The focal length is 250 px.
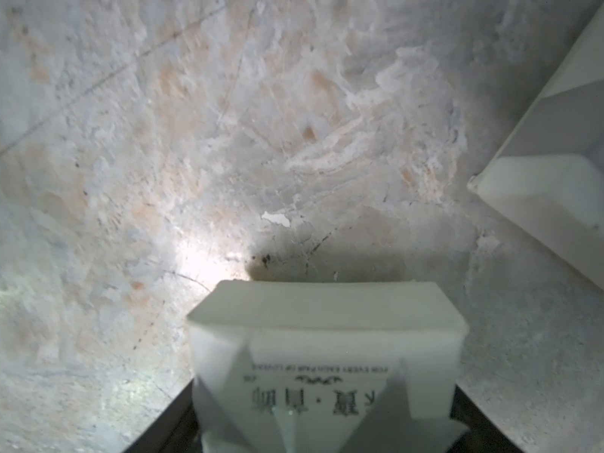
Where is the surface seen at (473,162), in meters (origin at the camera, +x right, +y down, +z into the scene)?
(0.066, -0.023, 0.094)

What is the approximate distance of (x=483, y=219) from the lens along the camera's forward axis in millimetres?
98

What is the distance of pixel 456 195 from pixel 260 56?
0.090m

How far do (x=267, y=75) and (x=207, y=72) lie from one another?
0.023 metres

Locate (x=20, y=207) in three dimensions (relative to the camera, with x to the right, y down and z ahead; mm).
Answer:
(-118, -8, 114)

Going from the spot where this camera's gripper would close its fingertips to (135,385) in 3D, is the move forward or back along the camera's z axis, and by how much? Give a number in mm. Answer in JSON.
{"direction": "forward", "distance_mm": 29}

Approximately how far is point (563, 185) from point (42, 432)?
0.755 feet

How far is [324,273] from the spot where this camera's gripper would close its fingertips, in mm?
33

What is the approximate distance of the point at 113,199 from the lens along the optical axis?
4.32 inches

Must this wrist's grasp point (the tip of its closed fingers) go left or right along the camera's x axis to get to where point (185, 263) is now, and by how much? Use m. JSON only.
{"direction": "left", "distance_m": 0.056}

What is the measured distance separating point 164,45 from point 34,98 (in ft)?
0.185

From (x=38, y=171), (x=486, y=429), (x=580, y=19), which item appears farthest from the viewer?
(x=38, y=171)

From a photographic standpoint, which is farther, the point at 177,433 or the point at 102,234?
the point at 102,234

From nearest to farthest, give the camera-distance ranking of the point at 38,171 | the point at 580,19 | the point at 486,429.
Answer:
the point at 486,429 → the point at 580,19 → the point at 38,171

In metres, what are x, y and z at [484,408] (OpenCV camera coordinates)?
(0.084, 0.078, 0.113)

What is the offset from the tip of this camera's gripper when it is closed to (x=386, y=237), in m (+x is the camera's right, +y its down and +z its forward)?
(0.029, -0.045, 0.007)

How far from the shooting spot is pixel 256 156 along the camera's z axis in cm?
10.1

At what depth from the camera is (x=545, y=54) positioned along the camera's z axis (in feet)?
0.281

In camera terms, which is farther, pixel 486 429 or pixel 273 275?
pixel 273 275

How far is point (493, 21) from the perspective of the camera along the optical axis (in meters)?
0.085

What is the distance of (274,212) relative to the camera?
0.105 metres

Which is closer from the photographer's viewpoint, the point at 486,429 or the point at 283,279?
the point at 486,429

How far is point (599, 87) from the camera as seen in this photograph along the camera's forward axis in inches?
2.27

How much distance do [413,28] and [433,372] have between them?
103mm

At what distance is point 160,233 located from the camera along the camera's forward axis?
110 millimetres

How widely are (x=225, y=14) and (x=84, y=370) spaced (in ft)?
0.516

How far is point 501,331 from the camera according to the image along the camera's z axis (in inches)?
4.15
